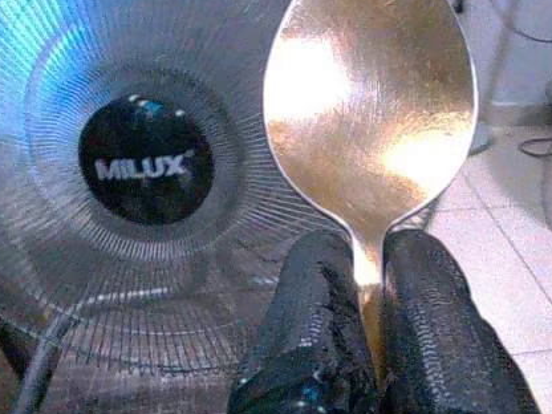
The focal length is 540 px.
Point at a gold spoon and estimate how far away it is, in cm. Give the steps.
Location: (369, 88)
Edges: (264, 118), (446, 186)
Apparent size = √((446 - 264)² + (186 - 118)²) = 194 px
Actual size ≈ 4.1 cm
Depth = focal length · actual size / apparent size = 540 · 4.1 / 194 = 11.4 cm
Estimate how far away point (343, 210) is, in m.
0.111
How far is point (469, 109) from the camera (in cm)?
11.4
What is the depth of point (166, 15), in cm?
32.1
